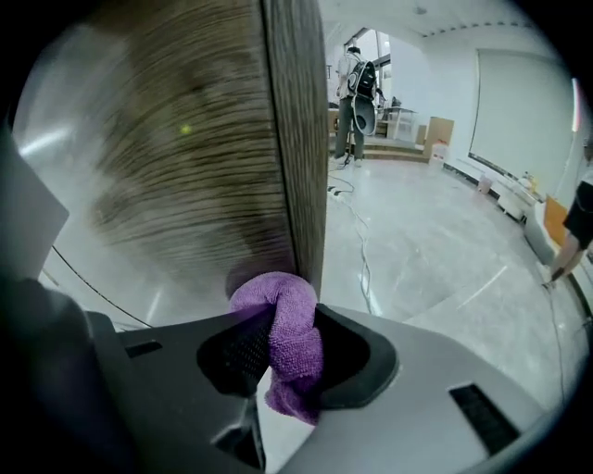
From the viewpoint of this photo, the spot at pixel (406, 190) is 45.1 in away.
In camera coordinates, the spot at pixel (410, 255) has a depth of 24.3 in.
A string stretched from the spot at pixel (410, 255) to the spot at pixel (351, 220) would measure 15.8 in.
